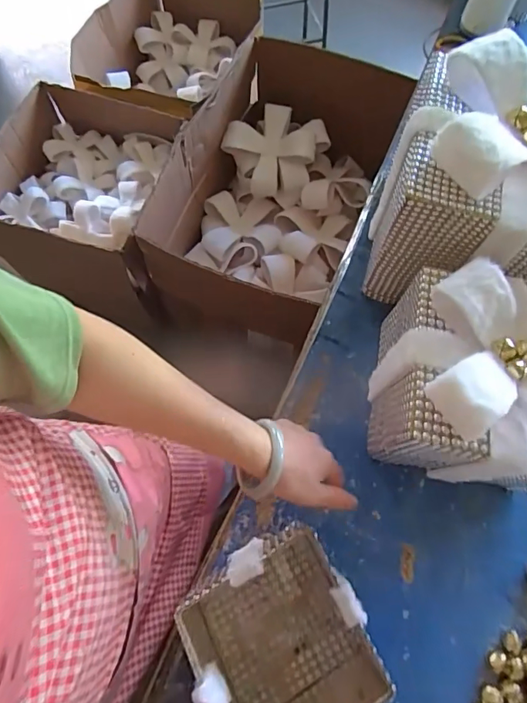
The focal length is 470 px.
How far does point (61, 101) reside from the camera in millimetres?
1341

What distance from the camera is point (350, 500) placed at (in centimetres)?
54.2

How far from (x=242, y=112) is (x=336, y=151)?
1.203 ft

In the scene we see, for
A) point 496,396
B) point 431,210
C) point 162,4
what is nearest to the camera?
point 496,396

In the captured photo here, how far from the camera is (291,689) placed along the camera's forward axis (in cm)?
63.6

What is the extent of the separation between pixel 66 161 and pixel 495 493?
4.544ft

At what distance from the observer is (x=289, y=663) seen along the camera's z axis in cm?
64.2

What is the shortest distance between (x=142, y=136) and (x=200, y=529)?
1097 mm

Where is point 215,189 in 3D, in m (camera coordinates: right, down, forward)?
(-0.151, -0.546, 1.427)

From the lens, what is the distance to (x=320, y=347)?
29.59 inches

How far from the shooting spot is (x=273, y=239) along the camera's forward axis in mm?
1360

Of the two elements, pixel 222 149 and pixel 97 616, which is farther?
pixel 222 149

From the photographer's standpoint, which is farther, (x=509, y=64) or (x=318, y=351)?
(x=318, y=351)

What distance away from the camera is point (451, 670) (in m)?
0.649

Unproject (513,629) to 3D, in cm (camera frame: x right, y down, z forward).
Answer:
(31.1, 32.4, 65.4)

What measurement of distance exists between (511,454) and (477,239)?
250mm

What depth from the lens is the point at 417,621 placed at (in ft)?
2.173

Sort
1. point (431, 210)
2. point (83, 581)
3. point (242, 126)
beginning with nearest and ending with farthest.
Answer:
1. point (83, 581)
2. point (431, 210)
3. point (242, 126)

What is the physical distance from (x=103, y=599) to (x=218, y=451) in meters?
0.143

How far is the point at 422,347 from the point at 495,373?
78 mm

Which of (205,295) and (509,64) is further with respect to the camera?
(205,295)

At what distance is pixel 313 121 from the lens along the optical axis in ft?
4.343

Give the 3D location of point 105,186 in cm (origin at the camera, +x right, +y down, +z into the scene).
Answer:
(-47.6, -52.5, 134.4)
